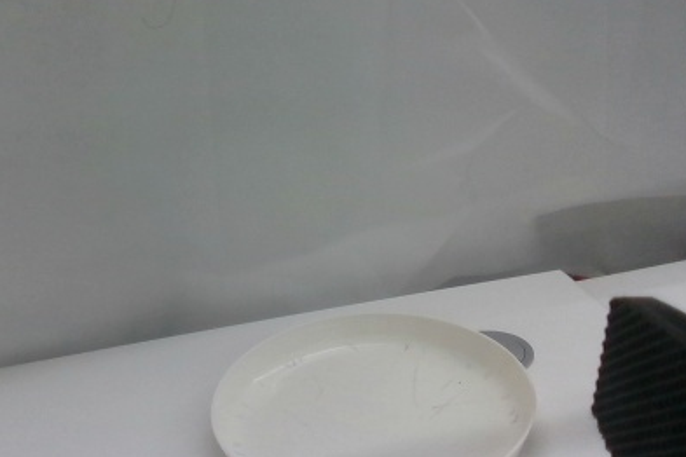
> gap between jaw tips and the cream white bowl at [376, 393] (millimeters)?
401
